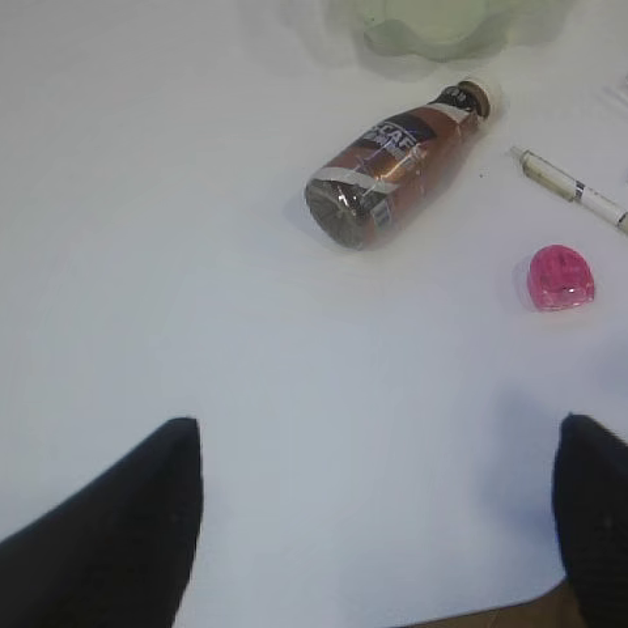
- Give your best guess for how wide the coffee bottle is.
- About 6.2 cm across.
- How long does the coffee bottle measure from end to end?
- About 15.6 cm, I think.
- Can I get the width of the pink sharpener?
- Something like 3.9 cm.
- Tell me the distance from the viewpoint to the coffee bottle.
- The camera is 41.4 cm from the coffee bottle.
